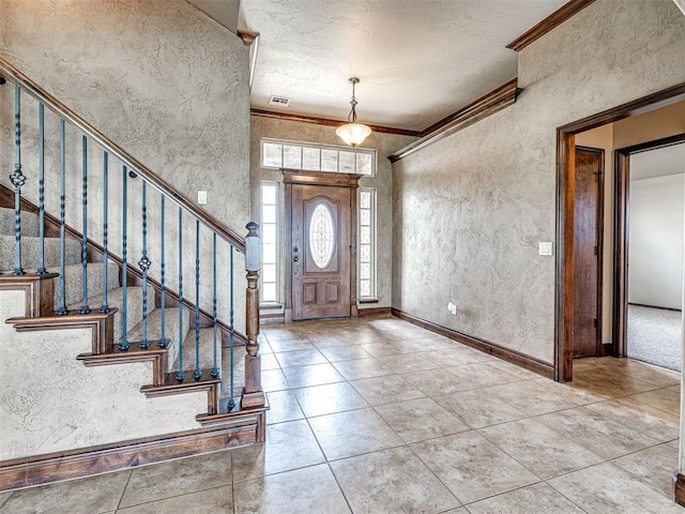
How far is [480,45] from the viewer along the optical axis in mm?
3455

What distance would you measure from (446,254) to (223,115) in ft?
10.1

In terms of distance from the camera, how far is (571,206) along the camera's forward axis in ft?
9.64

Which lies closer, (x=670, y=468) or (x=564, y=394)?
(x=670, y=468)

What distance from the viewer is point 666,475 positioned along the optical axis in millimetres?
1745

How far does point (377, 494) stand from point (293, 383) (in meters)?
1.43

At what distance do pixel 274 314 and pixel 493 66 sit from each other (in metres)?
4.25

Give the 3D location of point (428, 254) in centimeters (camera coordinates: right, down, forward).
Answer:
(123, -4, 490)

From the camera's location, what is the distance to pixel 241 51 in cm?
336

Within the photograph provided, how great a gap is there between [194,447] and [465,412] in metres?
1.76

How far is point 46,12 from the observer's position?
9.42 feet

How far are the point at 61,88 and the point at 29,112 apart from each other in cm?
33

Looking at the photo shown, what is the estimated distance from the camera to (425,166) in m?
4.95

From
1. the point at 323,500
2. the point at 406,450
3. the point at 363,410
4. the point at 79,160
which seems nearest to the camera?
the point at 323,500

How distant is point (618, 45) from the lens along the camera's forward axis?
2.50 m

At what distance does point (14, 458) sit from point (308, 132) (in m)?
4.85

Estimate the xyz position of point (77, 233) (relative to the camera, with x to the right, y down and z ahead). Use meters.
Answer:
(-2.19, -0.19, 2.84)

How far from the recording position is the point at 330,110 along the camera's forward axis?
516 centimetres

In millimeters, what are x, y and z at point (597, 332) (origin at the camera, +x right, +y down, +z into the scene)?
(2711, 801, 3658)

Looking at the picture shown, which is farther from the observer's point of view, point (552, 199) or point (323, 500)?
point (552, 199)

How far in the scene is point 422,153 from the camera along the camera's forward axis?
5.01m

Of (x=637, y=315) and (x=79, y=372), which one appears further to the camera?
(x=637, y=315)

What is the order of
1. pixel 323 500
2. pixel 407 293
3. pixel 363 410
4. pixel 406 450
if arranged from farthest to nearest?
pixel 407 293 > pixel 363 410 > pixel 406 450 > pixel 323 500
